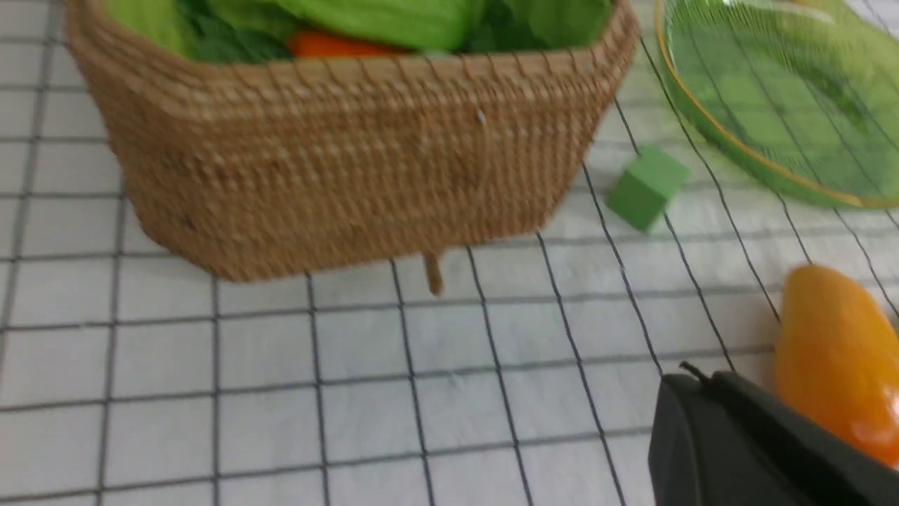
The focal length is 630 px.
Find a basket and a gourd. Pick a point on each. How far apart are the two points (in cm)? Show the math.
Basket: pixel (310, 166), depth ≈ 29.5 cm
Gourd: pixel (838, 343), depth ≈ 34.5 cm
Difference across the image ≈ 28.8 cm
Depth difference = 34.5 - 29.5 = 5.0 cm
Distance = √(difference across the image² + depth difference²) = √(28.8² + 5.0²) = 29.2 cm
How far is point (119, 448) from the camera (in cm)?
30.1
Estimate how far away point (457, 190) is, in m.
0.341
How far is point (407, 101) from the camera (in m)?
0.284
